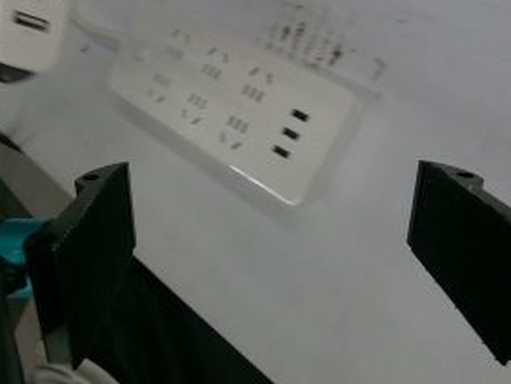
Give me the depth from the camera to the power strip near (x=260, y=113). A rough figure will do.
28 centimeters or so.
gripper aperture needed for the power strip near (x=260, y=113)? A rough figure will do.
Looks like 9 centimeters.
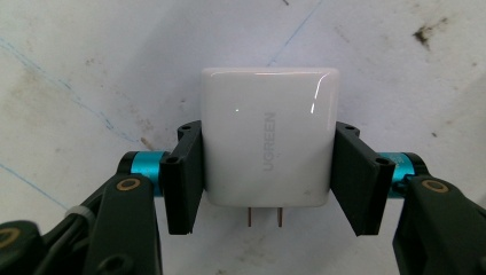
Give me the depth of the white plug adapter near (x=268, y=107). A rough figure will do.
8 centimeters or so.
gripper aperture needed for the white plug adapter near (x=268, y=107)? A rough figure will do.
Looks like 4 centimeters.
